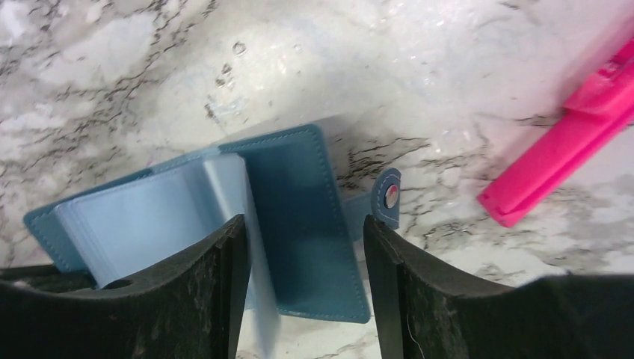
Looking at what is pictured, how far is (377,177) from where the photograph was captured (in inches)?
6.50

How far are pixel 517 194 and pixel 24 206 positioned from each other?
0.28 m

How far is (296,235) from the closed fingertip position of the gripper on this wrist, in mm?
24

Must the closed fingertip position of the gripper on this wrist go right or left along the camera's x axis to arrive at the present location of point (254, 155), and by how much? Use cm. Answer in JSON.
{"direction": "left", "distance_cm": 2.5}

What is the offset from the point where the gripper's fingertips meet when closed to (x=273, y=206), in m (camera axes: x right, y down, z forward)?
(-0.018, -0.006, 0.016)

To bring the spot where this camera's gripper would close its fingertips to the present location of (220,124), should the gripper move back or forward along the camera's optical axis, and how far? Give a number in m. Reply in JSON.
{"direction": "forward", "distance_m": 0.019}

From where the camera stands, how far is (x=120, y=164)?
18.4 centimetres

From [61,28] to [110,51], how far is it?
27 millimetres

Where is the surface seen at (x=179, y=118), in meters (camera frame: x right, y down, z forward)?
(-0.074, -0.033, 0.170)

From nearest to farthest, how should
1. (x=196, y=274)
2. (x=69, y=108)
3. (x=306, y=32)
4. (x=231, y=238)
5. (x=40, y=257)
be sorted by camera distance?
(x=196, y=274), (x=231, y=238), (x=306, y=32), (x=69, y=108), (x=40, y=257)

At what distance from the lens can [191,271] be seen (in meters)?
0.08

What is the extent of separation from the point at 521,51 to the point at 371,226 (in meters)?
0.10

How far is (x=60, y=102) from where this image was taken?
0.18 meters

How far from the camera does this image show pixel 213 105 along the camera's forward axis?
16.5 cm

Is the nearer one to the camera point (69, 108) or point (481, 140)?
point (481, 140)

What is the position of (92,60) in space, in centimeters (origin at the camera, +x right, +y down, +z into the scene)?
(-11.8, -6.3, 16.6)

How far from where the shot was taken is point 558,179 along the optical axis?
5.05 inches

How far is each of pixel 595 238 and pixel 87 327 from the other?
8.09 inches

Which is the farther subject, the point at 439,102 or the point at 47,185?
the point at 47,185

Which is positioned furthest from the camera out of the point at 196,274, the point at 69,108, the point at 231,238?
the point at 69,108

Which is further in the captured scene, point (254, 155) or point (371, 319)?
point (371, 319)

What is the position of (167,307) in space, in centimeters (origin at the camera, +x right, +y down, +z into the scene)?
(-3.1, 2.6, 6.6)

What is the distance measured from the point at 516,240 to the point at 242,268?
0.14m

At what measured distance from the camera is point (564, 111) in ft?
0.47

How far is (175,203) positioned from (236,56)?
0.253 ft

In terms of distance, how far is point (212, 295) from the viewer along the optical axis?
0.09 meters

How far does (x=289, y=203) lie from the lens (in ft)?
0.53
